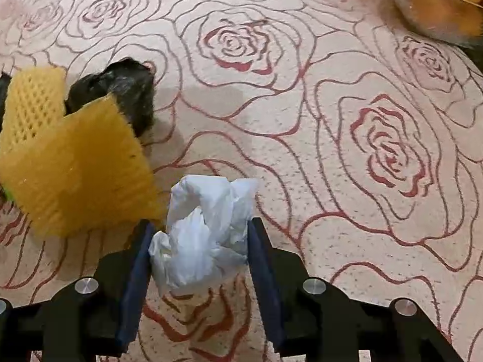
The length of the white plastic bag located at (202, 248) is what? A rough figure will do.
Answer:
about 4 cm
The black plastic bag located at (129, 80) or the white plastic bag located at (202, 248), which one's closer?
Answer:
the white plastic bag
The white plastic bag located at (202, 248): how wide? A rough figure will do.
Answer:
about 3 cm
